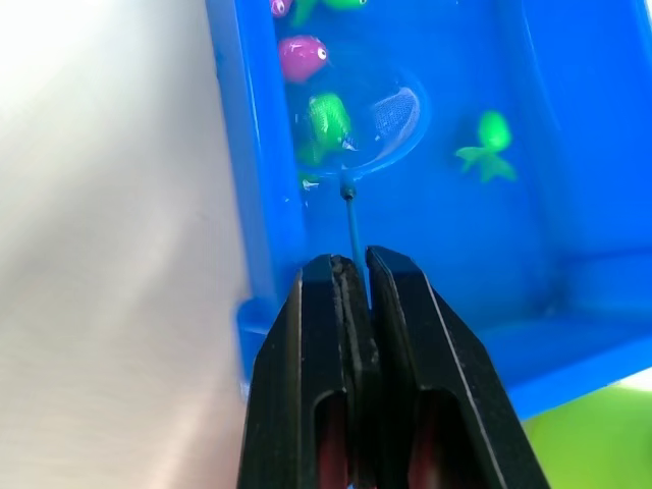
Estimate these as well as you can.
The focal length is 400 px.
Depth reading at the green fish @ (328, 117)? 5.9 inches.
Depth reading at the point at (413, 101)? 6.9 inches.
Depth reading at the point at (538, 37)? 7.8 inches.
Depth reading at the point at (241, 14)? 4.0 inches.
